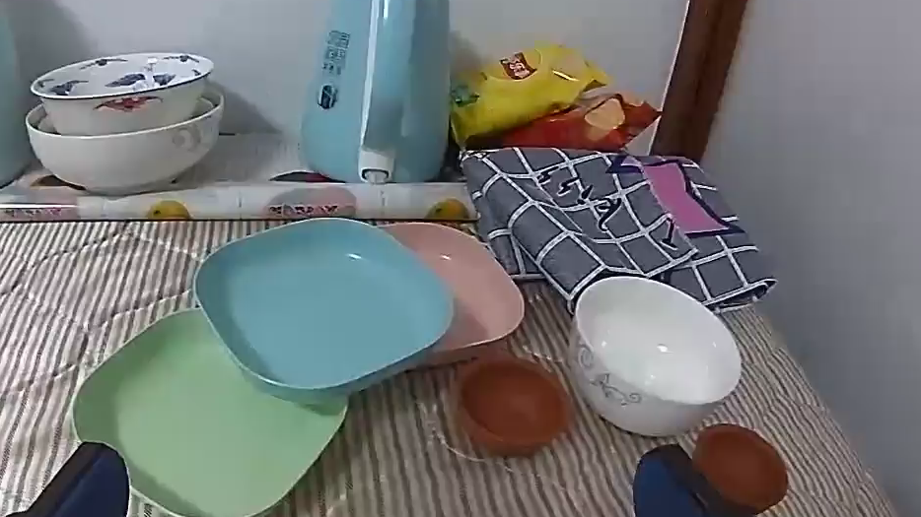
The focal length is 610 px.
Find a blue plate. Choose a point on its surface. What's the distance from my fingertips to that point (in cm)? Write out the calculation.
Where the fingertips would meet: at (381, 434), depth ≈ 13.1 cm
Blue plate: at (318, 308), depth ≈ 38.7 cm
Ahead = object depth - fingertip depth = 38.7 - 13.1 = 25.6 cm
Right of the fingertips ≈ -4.0 cm
Down from the fingertips ≈ -1.4 cm
Distance = √(ahead² + right² + down²) = √(25.6² + (-4.0)² + (-1.4)²) = 25.9 cm
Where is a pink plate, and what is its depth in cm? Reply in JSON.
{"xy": [488, 304], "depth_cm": 44.2}
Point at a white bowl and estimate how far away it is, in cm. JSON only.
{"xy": [652, 362], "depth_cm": 40.2}
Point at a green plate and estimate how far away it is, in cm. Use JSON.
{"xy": [208, 446], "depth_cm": 33.1}
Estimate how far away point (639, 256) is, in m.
0.495
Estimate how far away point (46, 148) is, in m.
0.460
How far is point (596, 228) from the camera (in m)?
0.506
